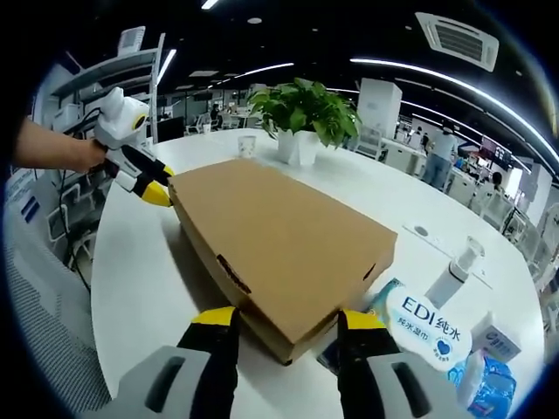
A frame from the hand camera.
I need the actual distance from point (334,169) to point (312,255), not the on-screen one. Tell me briefly.
Answer: The estimated distance from point (312,255) to point (334,169) is 56.8 cm.
Which one is deeper in the image, point (401,341) or point (202,299)? Tell me briefly.
Answer: Of point (202,299) and point (401,341), the one with the larger depth is point (202,299).
Any idea how far point (202,299) is from point (352,322)? Tell me briefly.
Answer: A string stretched from point (202,299) to point (352,322) would measure 17.0 cm.
Based on this photo, what's the distance between point (401,341) and point (325,375)? Tell me briefly.
Answer: The real-world distance between point (401,341) and point (325,375) is approximately 8.0 cm.
Verify: point (352,322) has smaller depth from the camera than point (312,255).
Answer: Yes
whether point (325,375) is farther from the viewer than point (334,169)
Answer: No
